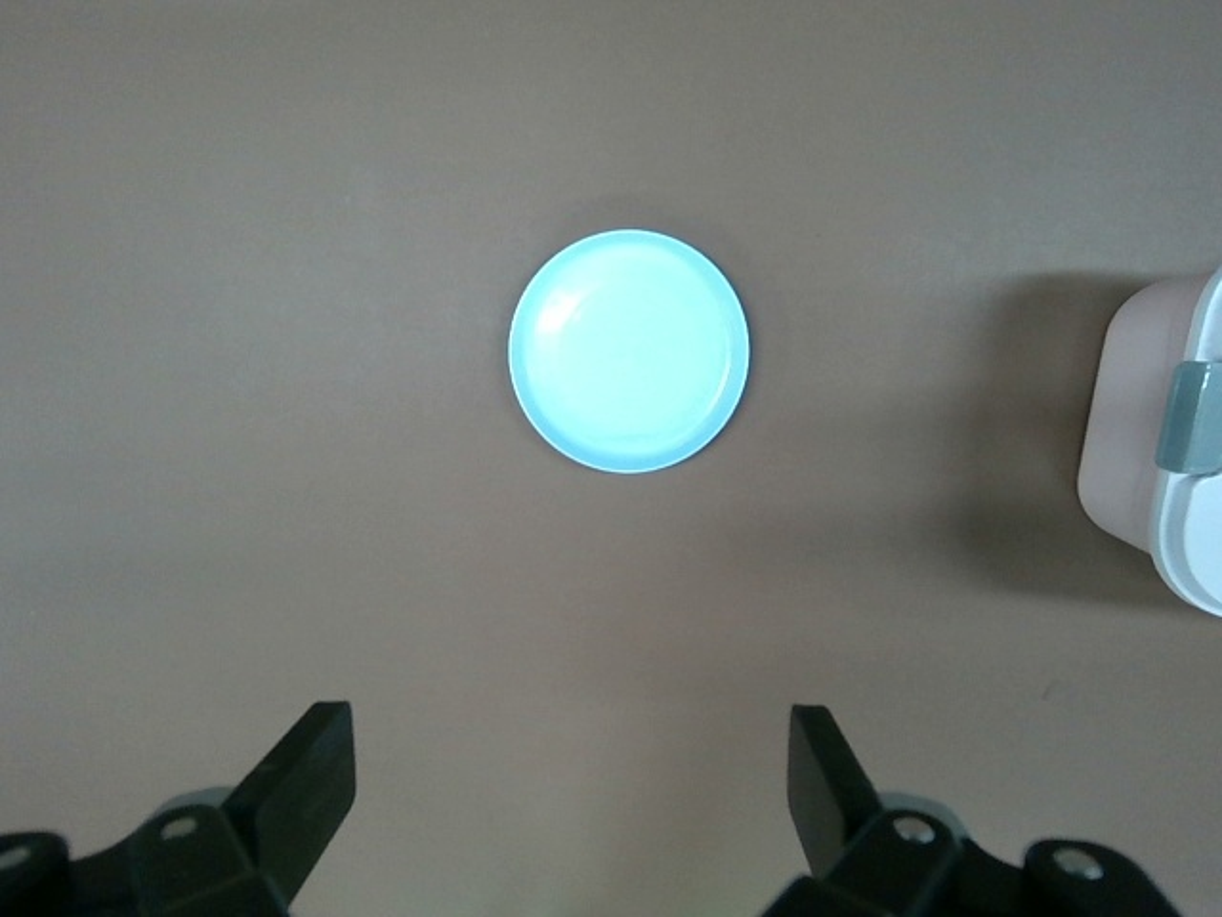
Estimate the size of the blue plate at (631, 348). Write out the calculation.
Actual span: about 18.4 cm
Edge pixels: (575, 243), (682, 459)
Span in pixels = sqrt((682 - 575)^2 + (459 - 243)^2) = 241 px
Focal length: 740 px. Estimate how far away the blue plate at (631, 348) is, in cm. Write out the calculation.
Depth = focal length * actual span / span in pixels = 740 * 18.4 / 241 = 56.5 cm
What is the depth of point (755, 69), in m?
0.548
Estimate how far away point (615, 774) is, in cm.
64.4
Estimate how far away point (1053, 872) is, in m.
0.094
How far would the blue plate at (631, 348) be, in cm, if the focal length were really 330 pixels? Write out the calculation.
Depth = focal length * actual span / span in pixels = 330 * 18.4 / 241 = 25.2 cm
